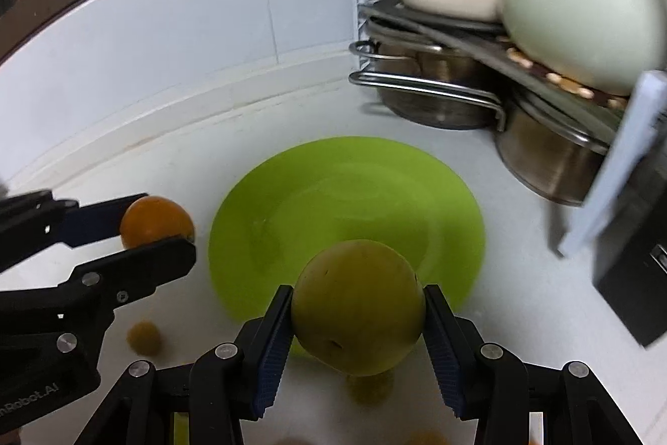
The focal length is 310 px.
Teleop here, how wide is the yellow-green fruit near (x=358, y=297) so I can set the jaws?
about 4.7 centimeters
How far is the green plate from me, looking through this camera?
about 28.2 centimeters
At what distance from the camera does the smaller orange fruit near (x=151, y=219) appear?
about 11.0 centimeters
